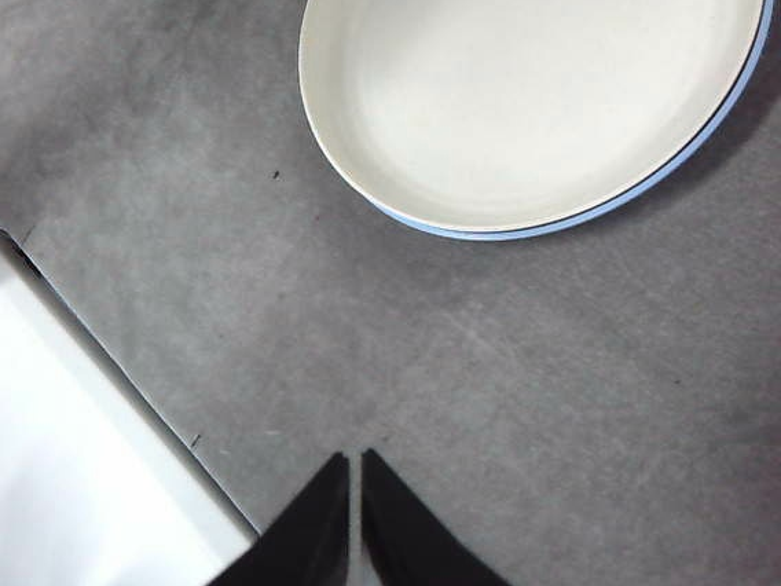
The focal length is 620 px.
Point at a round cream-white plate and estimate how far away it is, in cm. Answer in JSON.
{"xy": [520, 105], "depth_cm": 29.3}
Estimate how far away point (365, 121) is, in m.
0.331
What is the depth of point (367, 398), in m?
0.305
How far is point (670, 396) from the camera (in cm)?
24.5
